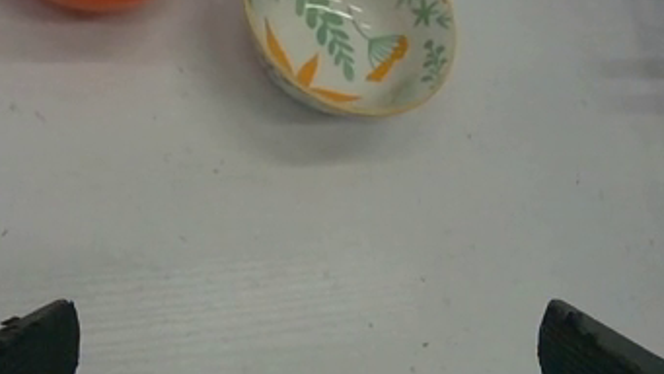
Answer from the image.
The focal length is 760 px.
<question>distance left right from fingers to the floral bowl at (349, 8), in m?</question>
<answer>right: 0.015 meters</answer>
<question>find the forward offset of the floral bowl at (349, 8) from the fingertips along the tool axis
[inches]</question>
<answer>12.1 inches</answer>
